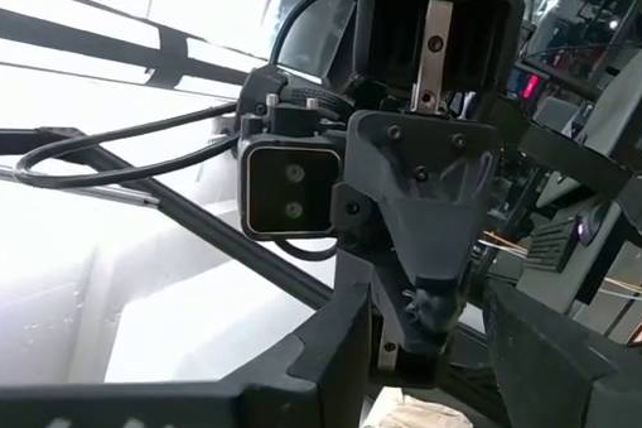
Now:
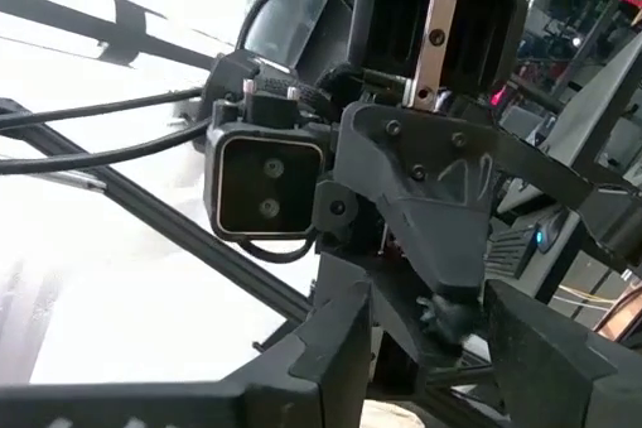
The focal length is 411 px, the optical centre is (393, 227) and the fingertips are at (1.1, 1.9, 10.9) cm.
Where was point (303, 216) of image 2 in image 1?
[324, 216]
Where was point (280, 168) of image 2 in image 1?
[301, 173]
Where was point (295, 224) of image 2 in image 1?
[319, 223]
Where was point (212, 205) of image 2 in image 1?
[242, 209]
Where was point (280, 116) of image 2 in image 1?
[300, 125]
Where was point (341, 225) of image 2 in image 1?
[356, 224]
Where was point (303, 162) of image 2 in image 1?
[323, 166]
